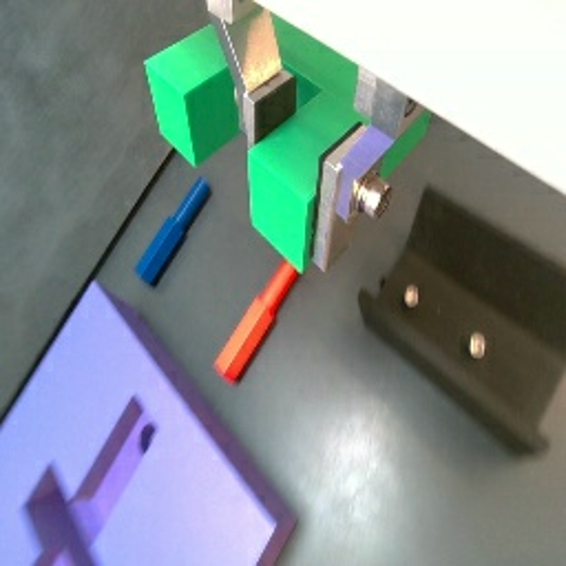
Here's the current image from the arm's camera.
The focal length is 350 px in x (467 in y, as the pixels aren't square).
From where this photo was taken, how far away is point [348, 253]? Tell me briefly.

That's 30.2 cm.

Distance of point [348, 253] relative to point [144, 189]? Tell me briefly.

Roughly 25.3 cm.

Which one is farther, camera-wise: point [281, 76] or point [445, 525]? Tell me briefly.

Point [445, 525] is farther.

